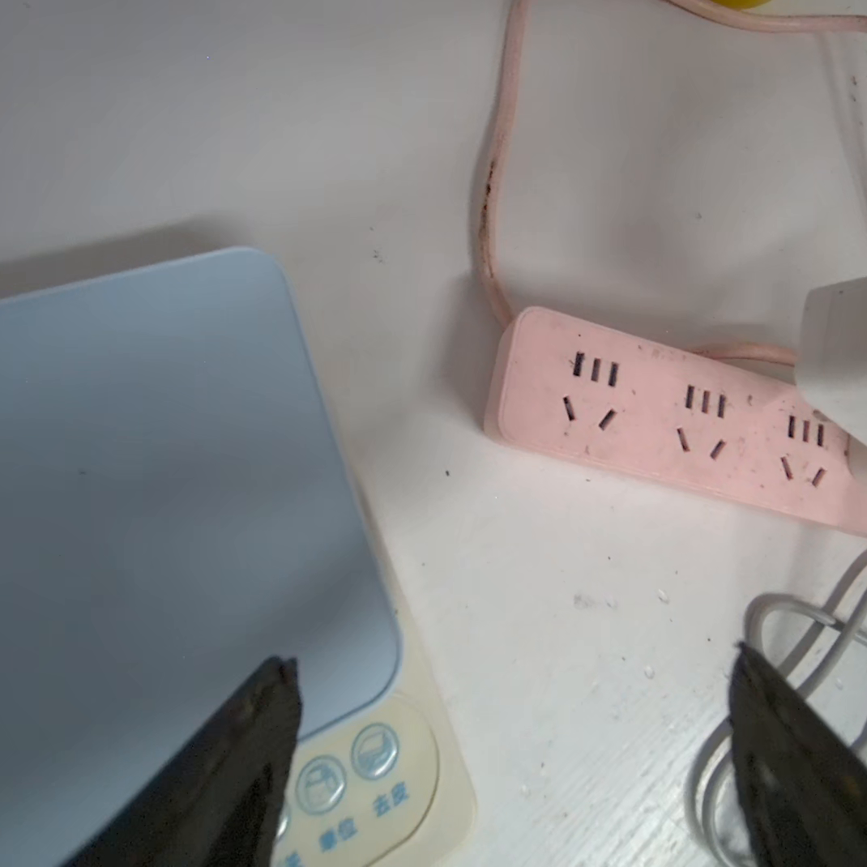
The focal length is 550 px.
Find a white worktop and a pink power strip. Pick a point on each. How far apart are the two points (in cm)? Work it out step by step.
White worktop: at (66, 107), depth ≈ 19.0 cm
Pink power strip: at (645, 435), depth ≈ 18.3 cm
Offset in the image plane ≈ 22.6 cm
Depth offset = 19.0 − 18.3 = 0.7 cm
Distance = √(offset in the image plane² + depth offset²) = √(22.6² + 0.7²) = 22.6 cm
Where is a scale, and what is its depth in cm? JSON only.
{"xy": [21, 484], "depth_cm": 13.2}
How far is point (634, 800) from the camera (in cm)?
18.0
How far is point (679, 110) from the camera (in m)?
0.269
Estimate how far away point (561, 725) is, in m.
0.180
